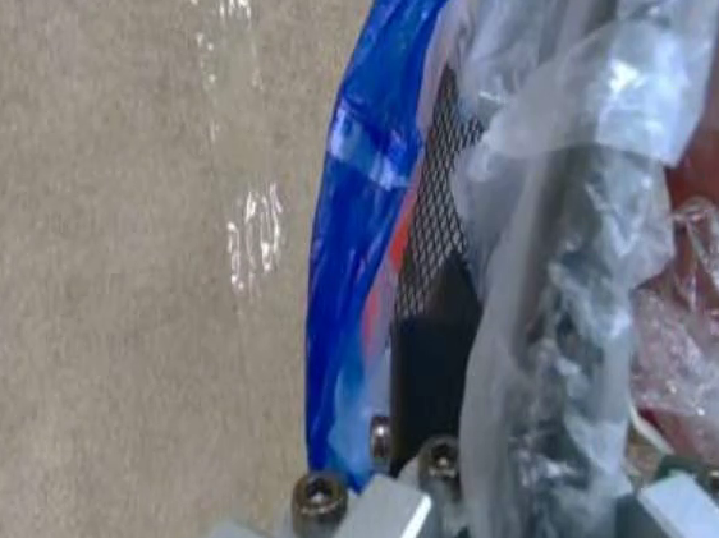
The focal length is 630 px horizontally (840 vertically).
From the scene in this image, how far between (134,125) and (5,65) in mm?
83

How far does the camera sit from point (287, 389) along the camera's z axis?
1.505ft

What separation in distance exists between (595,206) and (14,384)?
416mm

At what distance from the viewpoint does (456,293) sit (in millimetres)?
143

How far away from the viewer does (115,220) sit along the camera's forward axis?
0.445 meters

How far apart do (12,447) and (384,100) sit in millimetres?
346

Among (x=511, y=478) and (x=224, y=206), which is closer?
(x=511, y=478)

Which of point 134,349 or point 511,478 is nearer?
point 511,478

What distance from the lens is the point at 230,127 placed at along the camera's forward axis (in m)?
0.475

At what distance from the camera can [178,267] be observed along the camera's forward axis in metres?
0.451

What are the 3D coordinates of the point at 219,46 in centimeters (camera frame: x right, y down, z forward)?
(-10.3, -12.4, 48.1)

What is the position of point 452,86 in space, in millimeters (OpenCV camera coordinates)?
(24, -35, 161)

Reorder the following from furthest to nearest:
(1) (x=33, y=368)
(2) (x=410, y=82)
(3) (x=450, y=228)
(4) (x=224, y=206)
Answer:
(4) (x=224, y=206) → (1) (x=33, y=368) → (2) (x=410, y=82) → (3) (x=450, y=228)

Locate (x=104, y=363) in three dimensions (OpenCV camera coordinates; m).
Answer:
(-0.169, 0.048, 0.430)

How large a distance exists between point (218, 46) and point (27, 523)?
0.906ft

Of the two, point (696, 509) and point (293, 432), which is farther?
point (293, 432)

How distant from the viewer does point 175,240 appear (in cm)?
45.3

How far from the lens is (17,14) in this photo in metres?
0.443

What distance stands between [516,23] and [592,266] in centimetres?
5.6

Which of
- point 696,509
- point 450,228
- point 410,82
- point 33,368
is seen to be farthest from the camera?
point 33,368

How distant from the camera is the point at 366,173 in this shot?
0.572 feet

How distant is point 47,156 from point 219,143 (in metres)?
0.112

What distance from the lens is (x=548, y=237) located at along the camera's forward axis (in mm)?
93
